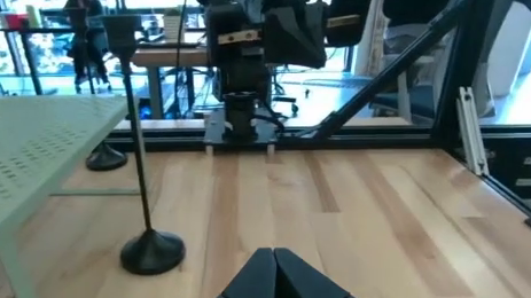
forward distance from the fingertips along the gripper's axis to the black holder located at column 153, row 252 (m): 0.26
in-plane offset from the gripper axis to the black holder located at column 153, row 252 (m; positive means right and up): -0.11, -0.13
